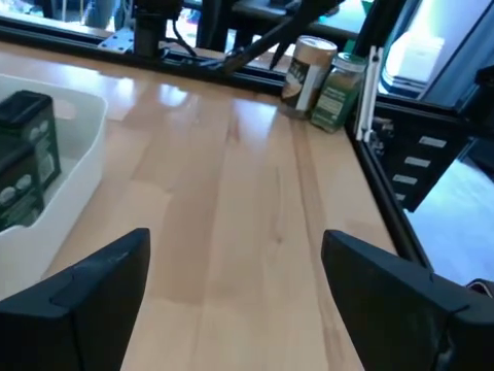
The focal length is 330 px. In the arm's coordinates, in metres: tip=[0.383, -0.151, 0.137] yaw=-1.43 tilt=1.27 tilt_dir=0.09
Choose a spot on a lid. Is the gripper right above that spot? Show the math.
Lid: pixel (0, 150)
Spot straight below the gripper: below the image
Offset right in the image ≈ -0.141 m
Offset up in the image ≈ 0.115 m
Image right, in the arm's axes = (cos(yaw), sin(yaw)) = (cos(-1.43), sin(-1.43)) = (0.140, -0.990)
Image up, in the arm's axes = (-sin(yaw), cos(yaw)) = (0.990, 0.140)
Move = offset right × image right + offset up × image up = -0.141 × (0.140, -0.990) + 0.115 × (0.990, 0.140) = (0.094, 0.156) m
Goal = tip + move = (0.383, -0.151) + (0.094, 0.156) = (0.477, 0.005) m
Distance to move = √(0.094² + 0.156²) = 0.182 m
Lined up (within 0.02 m)? 0.182 ≥ 0.02, so no
